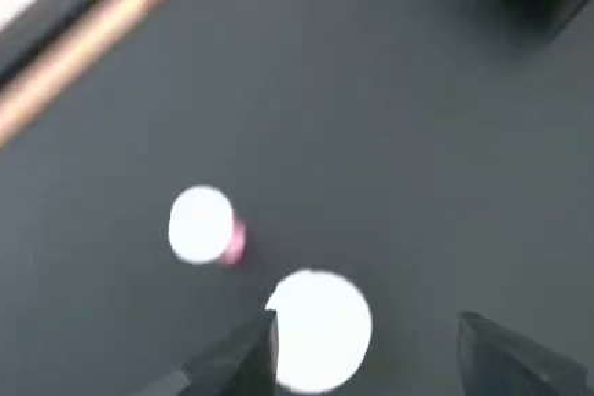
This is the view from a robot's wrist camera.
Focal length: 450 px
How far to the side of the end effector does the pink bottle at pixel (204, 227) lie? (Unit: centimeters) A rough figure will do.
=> About 6cm to the left, I think.
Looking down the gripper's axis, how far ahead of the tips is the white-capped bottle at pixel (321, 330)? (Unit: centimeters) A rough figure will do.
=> About 7cm, forward only.
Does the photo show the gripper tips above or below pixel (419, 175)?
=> In the photo, the gripper tips are below pixel (419, 175).
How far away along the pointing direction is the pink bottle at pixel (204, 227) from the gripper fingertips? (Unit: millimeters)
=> Roughly 88mm ahead of the tips.
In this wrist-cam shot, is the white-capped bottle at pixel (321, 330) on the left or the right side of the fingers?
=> The white-capped bottle at pixel (321, 330)? left.
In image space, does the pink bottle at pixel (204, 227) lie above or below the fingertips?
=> The pink bottle at pixel (204, 227) appears above the fingertips in the picture.
